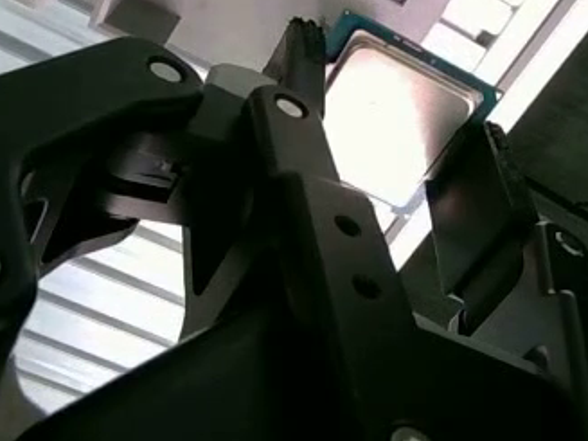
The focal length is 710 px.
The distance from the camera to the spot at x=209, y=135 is 11 cm.
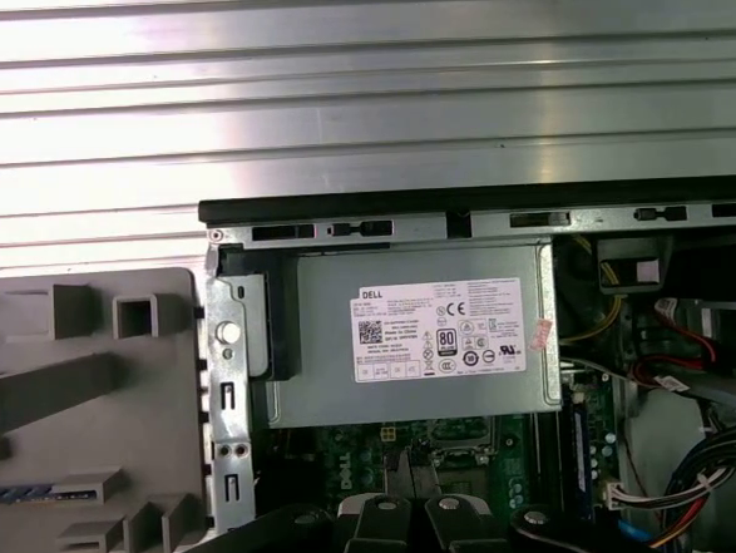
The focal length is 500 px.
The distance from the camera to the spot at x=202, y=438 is 38 cm.
